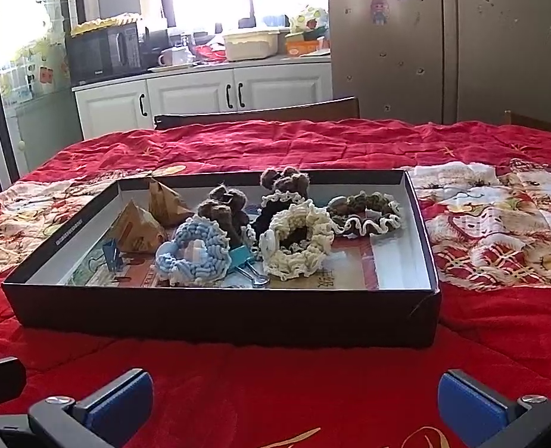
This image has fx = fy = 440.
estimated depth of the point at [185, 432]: 8.4 inches
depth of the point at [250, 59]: 79.0 inches
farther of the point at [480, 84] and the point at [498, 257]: The point at [480, 84]
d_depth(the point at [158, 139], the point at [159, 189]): 13.7 inches
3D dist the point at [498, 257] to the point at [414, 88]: 49.7 inches
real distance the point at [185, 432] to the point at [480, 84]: 60.1 inches
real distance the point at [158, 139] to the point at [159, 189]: 14.9 inches
